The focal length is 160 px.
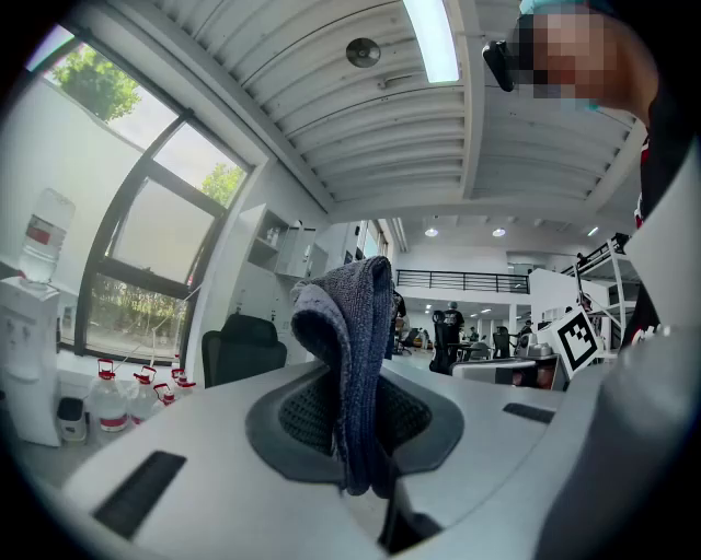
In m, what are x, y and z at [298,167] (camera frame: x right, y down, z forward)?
(-0.641, -1.376, 1.805)

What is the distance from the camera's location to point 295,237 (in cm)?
132.7

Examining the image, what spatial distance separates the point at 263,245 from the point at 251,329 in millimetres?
655

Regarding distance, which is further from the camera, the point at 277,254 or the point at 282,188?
the point at 282,188

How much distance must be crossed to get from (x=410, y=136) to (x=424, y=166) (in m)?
0.458

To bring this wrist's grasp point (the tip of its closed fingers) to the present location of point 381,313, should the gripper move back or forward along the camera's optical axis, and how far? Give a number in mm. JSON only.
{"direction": "back", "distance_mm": 31}

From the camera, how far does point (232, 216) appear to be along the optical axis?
1.378 metres

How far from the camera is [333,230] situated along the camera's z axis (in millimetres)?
2867

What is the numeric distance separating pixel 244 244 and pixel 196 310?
32.23 inches

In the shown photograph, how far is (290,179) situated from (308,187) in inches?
11.15

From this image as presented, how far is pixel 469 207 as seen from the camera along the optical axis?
176.0cm

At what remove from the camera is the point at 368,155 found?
172.4cm

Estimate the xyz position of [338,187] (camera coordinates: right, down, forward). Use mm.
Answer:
(-165, -1360, 2313)

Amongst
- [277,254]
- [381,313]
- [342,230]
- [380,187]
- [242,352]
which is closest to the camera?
[381,313]

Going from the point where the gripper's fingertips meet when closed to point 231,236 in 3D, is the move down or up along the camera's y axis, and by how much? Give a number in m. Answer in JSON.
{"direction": "up", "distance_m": 0.403}

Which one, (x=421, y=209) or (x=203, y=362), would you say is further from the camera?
(x=421, y=209)

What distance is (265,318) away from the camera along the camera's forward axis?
46.23 inches

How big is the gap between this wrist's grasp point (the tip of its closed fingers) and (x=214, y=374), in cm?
109.3

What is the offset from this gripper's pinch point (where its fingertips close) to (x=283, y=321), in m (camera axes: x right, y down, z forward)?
(-0.577, 0.314, 1.227)

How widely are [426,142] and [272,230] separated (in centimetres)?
181.5

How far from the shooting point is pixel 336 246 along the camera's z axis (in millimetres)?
3001

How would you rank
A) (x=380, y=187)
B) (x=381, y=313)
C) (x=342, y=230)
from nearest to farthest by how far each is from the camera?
(x=381, y=313)
(x=380, y=187)
(x=342, y=230)

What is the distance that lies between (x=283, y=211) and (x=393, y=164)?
4.789 feet

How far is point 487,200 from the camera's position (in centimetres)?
160.2

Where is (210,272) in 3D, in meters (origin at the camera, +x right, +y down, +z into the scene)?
(-1.217, -0.045, 1.210)

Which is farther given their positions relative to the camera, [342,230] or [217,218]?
[342,230]

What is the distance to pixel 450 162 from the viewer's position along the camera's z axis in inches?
60.60
